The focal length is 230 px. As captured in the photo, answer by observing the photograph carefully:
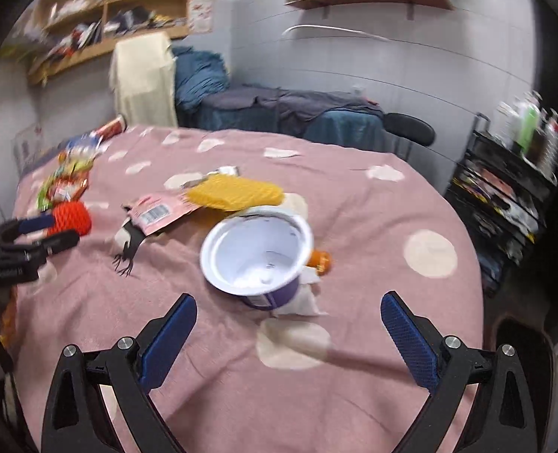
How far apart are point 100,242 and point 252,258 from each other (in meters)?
0.188

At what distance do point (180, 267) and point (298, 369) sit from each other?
0.437 ft

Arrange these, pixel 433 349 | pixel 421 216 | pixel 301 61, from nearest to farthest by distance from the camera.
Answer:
pixel 433 349, pixel 421 216, pixel 301 61

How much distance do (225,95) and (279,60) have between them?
0.747 meters

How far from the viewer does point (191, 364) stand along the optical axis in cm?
12.7

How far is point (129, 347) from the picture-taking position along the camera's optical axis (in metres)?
0.062

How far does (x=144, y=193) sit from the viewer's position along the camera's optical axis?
347mm

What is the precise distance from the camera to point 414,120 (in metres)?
0.949

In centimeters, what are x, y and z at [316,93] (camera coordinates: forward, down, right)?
(93.1, -62.0, 16.8)

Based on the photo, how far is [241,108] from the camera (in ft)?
3.616

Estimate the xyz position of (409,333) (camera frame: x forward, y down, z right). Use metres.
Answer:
(0.074, 0.043, 0.052)

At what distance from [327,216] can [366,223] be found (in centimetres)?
5.0

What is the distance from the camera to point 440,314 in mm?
154

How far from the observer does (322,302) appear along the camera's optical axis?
21.4cm

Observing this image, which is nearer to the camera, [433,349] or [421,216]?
[433,349]

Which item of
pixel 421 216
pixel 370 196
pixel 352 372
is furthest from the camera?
pixel 370 196

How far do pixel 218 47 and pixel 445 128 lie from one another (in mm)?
2707

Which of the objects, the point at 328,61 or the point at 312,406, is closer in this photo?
the point at 312,406

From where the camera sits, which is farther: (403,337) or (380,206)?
(380,206)

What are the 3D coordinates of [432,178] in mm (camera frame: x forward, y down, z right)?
(1062, -274, 858)

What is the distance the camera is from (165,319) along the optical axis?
0.085 m

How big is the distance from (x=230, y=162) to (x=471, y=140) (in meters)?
0.704

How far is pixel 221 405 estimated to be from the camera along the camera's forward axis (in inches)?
4.07
